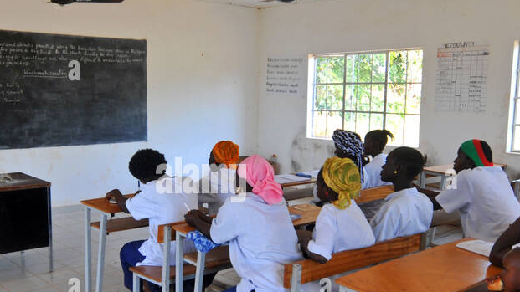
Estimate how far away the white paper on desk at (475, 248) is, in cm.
293.8
